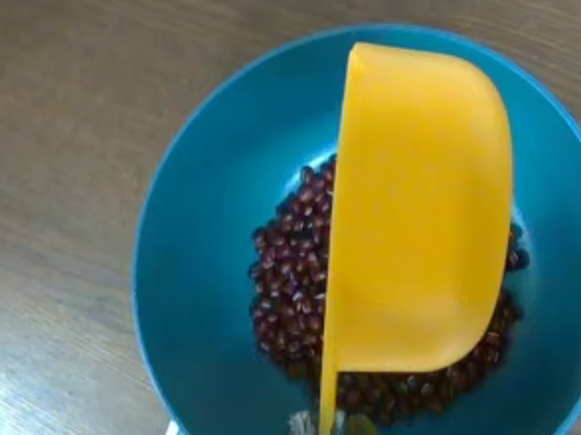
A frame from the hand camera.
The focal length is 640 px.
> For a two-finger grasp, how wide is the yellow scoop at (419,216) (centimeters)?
roughly 2.9 centimeters
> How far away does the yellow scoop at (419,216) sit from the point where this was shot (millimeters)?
roughly 98 millimeters
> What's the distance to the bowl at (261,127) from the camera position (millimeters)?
roughly 263 millimeters
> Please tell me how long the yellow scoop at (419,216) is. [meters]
roughly 0.052 meters
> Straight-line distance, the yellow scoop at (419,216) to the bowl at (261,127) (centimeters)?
roughly 17.5 centimeters
